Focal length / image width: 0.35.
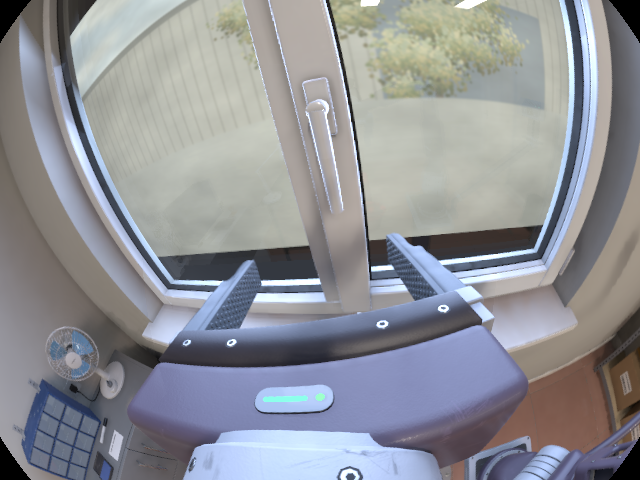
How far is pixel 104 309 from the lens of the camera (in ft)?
2.29

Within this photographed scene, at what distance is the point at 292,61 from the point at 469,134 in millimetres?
2092

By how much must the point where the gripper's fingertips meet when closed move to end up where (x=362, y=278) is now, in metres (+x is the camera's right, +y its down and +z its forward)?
(0.076, 0.052, 0.215)

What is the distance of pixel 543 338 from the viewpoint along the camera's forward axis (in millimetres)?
303

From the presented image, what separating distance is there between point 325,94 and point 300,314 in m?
0.48

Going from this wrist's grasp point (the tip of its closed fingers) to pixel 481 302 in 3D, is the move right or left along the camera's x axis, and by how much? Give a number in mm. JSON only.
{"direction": "right", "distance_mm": 65}

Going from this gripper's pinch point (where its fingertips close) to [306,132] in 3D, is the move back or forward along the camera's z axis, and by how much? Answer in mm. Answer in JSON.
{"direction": "forward", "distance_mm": 68}

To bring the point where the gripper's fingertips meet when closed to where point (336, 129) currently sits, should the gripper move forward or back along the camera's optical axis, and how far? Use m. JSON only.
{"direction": "forward", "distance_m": 0.055}

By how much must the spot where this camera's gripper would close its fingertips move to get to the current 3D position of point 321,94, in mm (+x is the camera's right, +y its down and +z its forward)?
(1, -177, 29)

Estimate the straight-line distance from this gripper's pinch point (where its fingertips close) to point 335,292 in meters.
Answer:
0.30

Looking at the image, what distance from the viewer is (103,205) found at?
0.41m

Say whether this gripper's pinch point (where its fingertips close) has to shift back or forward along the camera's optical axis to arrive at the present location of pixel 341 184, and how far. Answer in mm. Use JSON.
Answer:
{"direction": "forward", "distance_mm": 107}

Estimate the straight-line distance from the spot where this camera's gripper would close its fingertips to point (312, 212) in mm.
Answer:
177

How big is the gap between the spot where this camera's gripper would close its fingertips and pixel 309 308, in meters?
0.36

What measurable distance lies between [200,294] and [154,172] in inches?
99.51

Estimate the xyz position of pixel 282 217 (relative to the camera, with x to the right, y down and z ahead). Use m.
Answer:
(-0.405, -0.243, 2.415)

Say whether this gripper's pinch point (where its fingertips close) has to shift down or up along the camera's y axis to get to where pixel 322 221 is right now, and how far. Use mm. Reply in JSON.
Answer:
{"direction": "up", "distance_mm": 45}

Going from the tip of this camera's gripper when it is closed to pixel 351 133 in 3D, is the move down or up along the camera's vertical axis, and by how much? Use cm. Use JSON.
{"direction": "up", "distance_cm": 14.5}

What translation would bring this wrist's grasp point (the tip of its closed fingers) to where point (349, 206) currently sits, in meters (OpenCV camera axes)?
(0.040, -0.064, 0.127)

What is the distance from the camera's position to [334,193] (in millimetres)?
248
